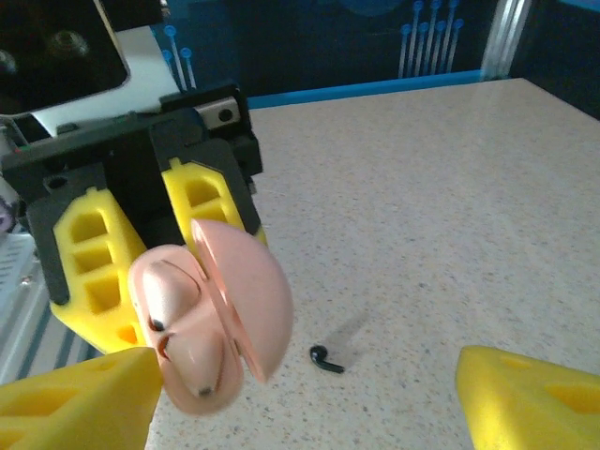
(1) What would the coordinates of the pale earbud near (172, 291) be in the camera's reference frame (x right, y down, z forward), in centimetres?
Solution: -3.4, 1.6, 9.6
